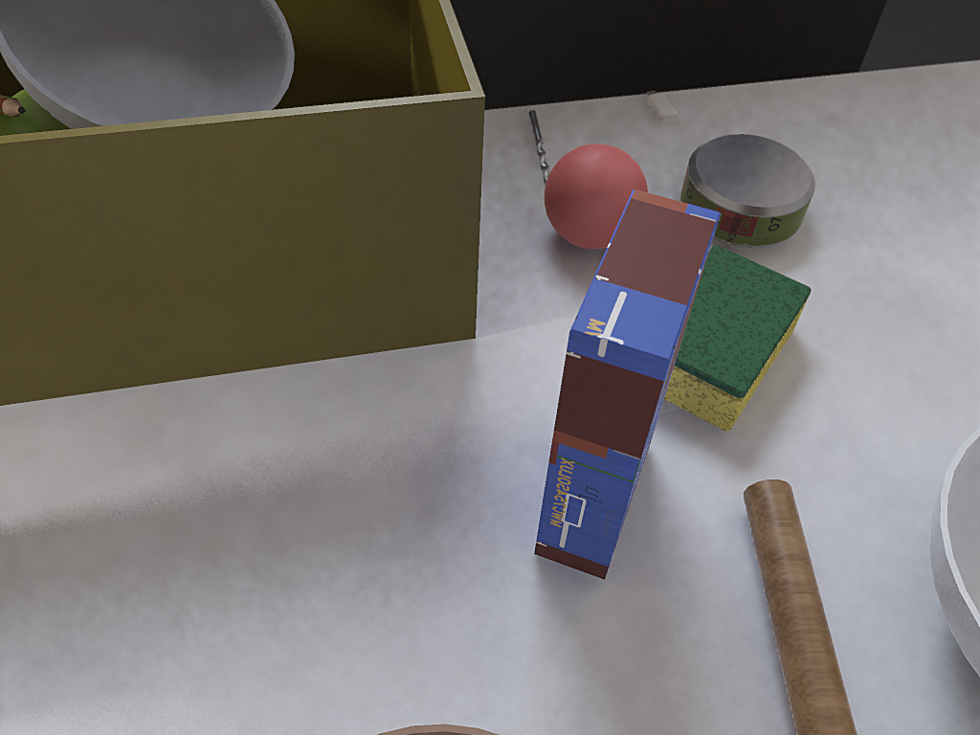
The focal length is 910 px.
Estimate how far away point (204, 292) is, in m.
0.476
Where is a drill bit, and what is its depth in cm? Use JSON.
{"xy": [539, 143], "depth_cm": 66.7}
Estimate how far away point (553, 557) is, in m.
0.457
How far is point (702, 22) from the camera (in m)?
0.929
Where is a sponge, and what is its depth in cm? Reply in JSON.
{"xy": [732, 336], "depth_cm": 51.1}
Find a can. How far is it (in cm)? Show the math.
Pixel: (749, 189)
Endpoints: (685, 175), (807, 206)
Span in the image = sqrt((807 - 685)^2 + (206 - 175)^2) = 126 px
Physical span: about 8.1 cm
Depth = focal length * physical span / span in the image = 910 * 8.1 / 126 = 58.5 cm
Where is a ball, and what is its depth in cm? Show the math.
Pixel: (590, 193)
Endpoints: (560, 235), (621, 150)
Span in the image = sqrt((621 - 560)^2 + (235 - 150)^2) = 105 px
Physical span: about 6.4 cm
Depth = focal length * physical span / span in the image = 910 * 6.4 / 105 = 55.5 cm
